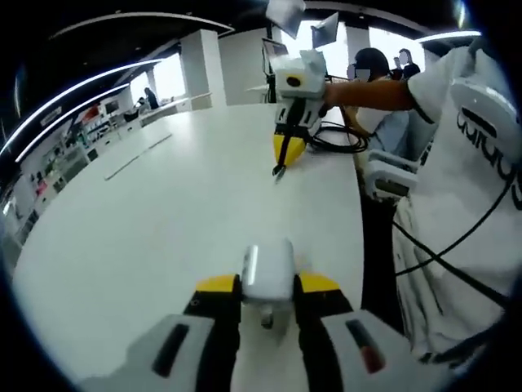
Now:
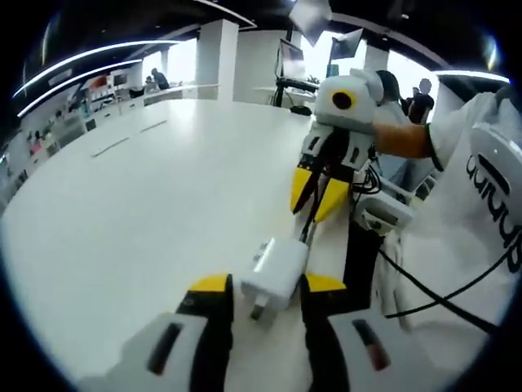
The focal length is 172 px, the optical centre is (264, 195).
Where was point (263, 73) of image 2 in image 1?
[252, 74]
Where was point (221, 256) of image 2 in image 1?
[250, 236]
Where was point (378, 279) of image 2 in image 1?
[399, 243]
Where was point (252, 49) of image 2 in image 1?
[235, 53]
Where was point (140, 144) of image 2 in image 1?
[151, 160]
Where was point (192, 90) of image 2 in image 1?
[185, 103]
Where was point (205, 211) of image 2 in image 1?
[228, 202]
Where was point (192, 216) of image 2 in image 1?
[218, 208]
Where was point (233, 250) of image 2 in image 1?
[260, 228]
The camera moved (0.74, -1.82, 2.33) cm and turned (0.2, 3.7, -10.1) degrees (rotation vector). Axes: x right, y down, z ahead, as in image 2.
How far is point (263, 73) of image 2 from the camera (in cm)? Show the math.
Same point in image 1: (252, 74)
Lens distortion: too large to triangulate
Estimated depth ≈ 395.1 cm
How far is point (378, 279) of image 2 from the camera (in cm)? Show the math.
Same point in image 1: (399, 243)
Lens distortion: too large to triangulate
Estimated depth ≈ 23.1 cm
